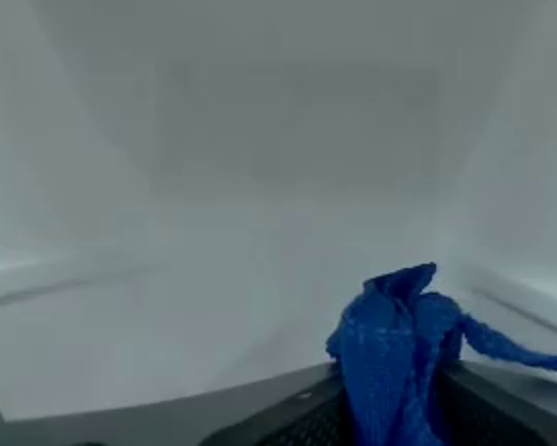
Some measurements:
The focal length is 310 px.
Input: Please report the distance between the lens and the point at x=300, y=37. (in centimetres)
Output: That's 20.4 cm.
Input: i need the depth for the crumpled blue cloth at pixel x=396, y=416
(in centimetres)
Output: It's about 7.9 cm away.
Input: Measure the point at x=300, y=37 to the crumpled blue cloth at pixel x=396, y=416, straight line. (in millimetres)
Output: About 227 mm.
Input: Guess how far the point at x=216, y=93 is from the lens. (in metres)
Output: Estimated at 0.223 m.
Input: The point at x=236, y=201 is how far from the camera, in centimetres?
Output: It's roughly 22.6 cm from the lens.
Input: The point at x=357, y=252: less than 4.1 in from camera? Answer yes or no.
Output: No.
